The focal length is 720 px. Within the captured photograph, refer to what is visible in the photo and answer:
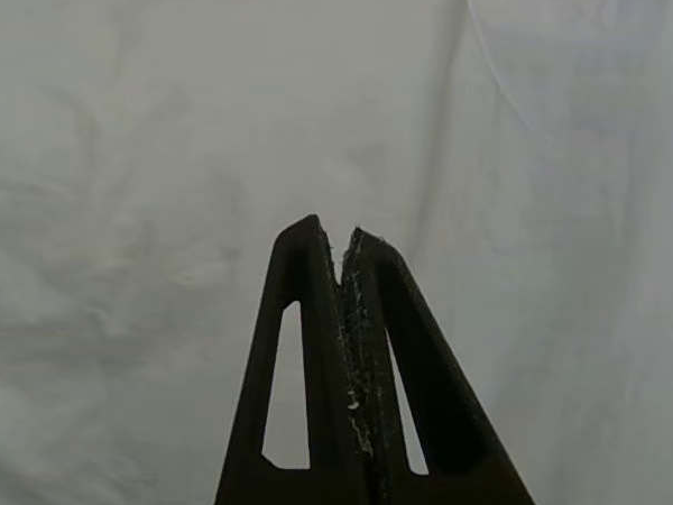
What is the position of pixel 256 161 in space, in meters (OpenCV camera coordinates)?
(-0.036, -0.040, 0.321)

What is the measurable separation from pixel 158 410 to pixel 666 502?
21.3 cm

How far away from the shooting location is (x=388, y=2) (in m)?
0.35

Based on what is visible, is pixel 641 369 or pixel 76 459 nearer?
pixel 641 369

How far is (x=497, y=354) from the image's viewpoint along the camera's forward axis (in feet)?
0.98

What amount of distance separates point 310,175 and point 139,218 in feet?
0.26

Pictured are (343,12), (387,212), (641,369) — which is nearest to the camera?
(641,369)

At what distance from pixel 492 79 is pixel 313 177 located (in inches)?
3.35

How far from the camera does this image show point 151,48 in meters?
0.34

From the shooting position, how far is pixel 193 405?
1.067 feet

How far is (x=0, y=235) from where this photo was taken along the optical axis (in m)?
0.32

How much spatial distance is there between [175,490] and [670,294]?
227 millimetres

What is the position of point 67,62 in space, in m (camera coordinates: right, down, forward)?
(-0.127, -0.090, 0.339)

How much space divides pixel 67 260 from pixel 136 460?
0.10 meters

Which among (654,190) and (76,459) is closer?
(654,190)

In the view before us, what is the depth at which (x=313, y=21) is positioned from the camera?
0.34 meters

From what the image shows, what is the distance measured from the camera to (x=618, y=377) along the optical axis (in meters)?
0.28

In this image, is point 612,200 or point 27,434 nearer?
point 612,200

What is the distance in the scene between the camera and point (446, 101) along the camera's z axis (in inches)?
12.31

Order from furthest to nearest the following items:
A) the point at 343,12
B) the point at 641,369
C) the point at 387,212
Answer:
the point at 343,12
the point at 387,212
the point at 641,369

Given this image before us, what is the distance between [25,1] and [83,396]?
0.20 meters

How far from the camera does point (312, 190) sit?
12.49 inches

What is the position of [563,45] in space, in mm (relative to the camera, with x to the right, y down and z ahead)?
(92, -84, 307)
